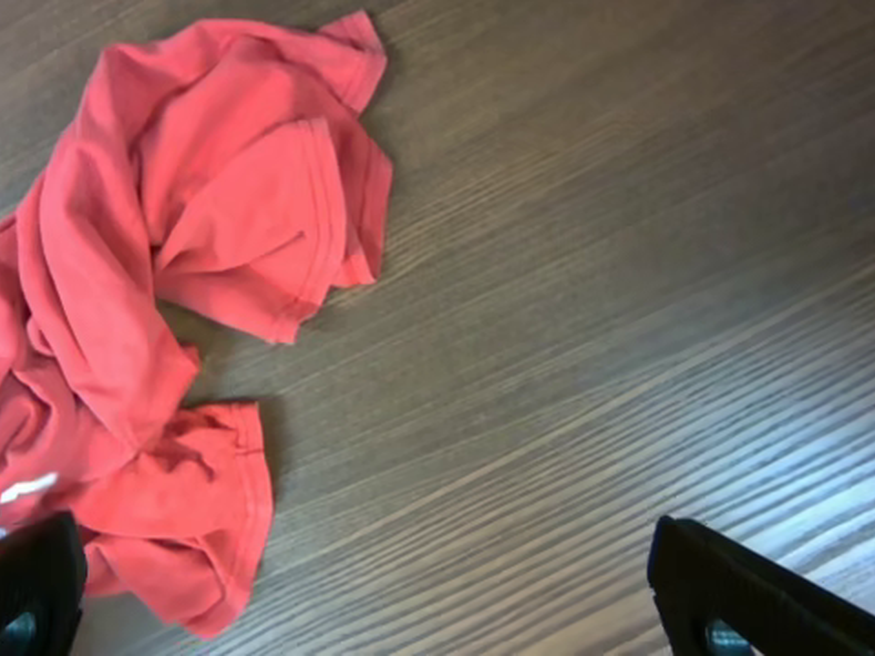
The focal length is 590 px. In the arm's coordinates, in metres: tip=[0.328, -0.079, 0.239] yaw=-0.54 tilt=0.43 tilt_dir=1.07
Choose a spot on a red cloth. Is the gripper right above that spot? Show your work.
Red cloth: at (2, 418)
Going straight down, the gripper lands at: (389, 386)
Error right in the image ~ -0.203 m
Error up in the image ~ -0.014 m
Image right, in the arm's axes = (cos(yaw), sin(yaw)) = (cos(-0.54), sin(-0.54)) = (0.858, -0.514)
Image up, in the arm's axes = (-sin(yaw), cos(yaw)) = (0.514, 0.858)
Move = error right * image right + error up * image up = -0.203 * (0.858, -0.514) + (-0.014) * (0.514, 0.858) = (-0.181, 0.092) m
New position = tip + move = (0.328, -0.079) + (-0.181, 0.092) = (0.147, 0.013) m
Distance to move = sqrt((-0.181)**2 + 0.092**2) = 0.203 m
Lined up (within 0.02 m)? 0.203 >= 0.02, so no
